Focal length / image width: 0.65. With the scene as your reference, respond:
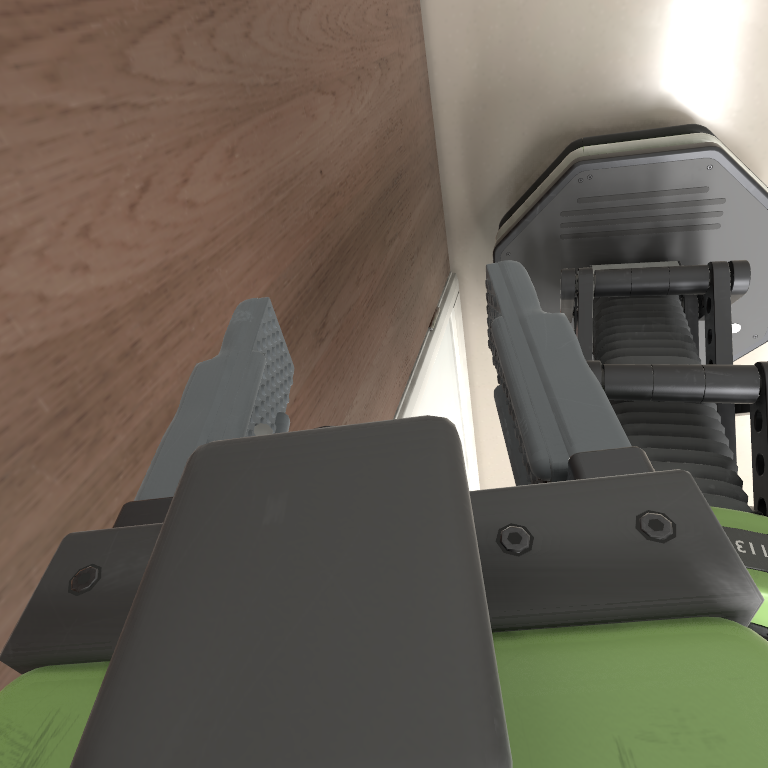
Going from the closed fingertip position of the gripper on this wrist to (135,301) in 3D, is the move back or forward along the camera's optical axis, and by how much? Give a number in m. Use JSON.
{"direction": "forward", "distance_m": 0.189}

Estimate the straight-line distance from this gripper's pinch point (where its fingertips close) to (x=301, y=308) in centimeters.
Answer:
42.6

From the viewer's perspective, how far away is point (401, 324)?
93.1 cm

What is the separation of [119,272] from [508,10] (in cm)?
100.5

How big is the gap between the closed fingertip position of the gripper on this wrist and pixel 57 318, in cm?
23.0

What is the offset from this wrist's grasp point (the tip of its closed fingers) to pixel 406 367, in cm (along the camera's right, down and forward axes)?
(4.3, -1.1, 81.0)

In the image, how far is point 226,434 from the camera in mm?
108

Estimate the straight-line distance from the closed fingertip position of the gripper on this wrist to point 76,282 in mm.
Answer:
237

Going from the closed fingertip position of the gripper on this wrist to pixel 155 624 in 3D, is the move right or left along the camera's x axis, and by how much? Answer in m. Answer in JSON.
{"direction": "left", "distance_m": 0.019}

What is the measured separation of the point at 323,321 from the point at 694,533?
0.58m

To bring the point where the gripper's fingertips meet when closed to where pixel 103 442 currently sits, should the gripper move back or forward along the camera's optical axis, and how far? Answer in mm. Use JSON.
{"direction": "forward", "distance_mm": 166}

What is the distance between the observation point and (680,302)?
2.930 feet

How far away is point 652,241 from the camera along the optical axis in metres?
0.94

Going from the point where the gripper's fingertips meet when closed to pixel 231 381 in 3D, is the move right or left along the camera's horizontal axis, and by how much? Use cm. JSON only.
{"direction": "left", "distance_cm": 3.6}

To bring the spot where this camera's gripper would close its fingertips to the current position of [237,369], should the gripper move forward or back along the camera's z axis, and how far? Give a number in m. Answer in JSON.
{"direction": "back", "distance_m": 0.032}

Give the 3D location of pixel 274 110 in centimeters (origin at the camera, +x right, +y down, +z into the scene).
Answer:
(-10.8, -27.1, 50.7)

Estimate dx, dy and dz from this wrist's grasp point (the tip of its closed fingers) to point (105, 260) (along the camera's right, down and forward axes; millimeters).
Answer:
(-175, -58, 165)

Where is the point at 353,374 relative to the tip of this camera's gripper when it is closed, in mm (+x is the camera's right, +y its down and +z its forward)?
(-42, 6, 560)

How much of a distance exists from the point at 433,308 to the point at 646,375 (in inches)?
24.60

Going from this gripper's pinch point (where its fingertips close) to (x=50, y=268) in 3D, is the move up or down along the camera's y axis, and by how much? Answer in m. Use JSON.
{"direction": "up", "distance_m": 0.045}
